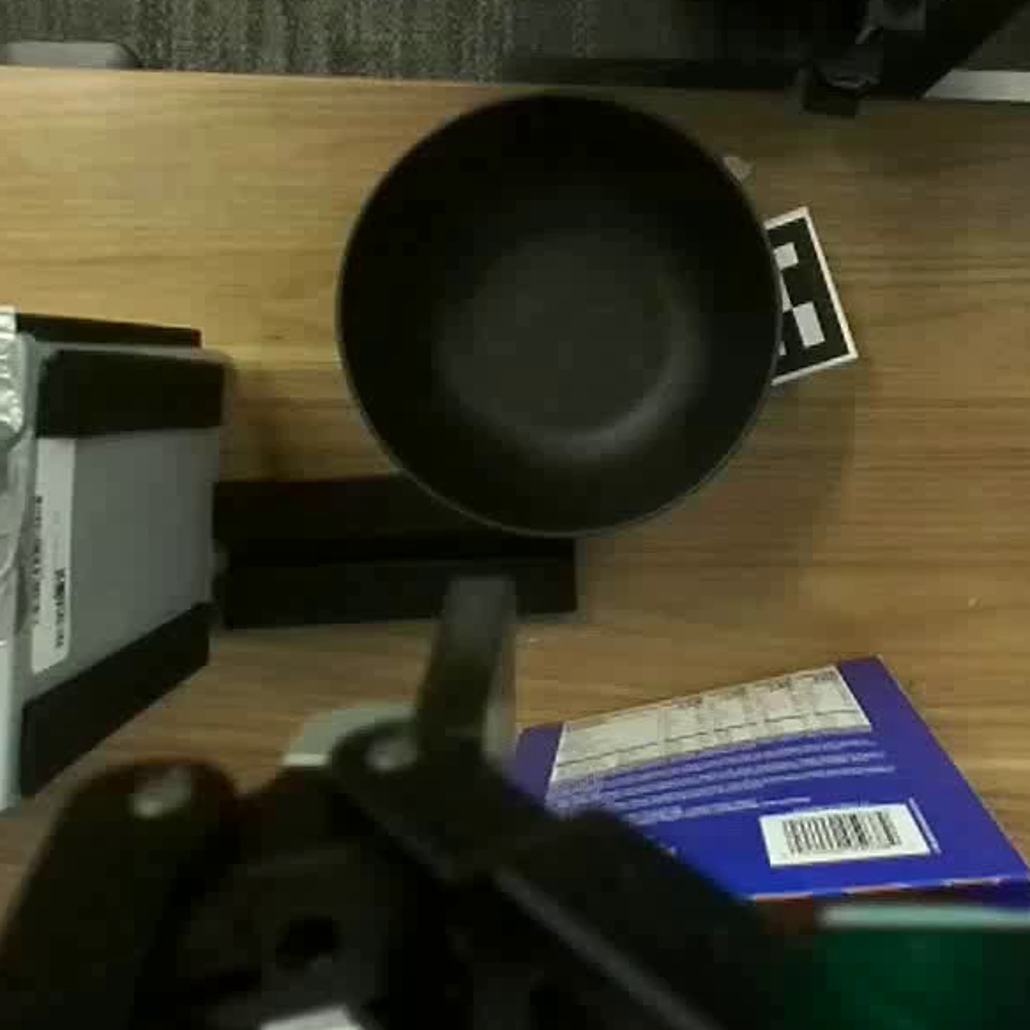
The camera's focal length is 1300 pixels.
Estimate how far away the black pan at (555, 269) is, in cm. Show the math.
Physical size ≈ 17.2 cm
Edge pixels: (363, 412), (754, 216)
Apparent size = √((754 - 363)² + (412 - 216)²) = 437 px
Depth = focal length · physical size / apparent size = 1300 · 17.2 / 437 = 51.2 cm
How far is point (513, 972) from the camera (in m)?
0.093
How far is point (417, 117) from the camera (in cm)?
56.7
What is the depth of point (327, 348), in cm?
57.2
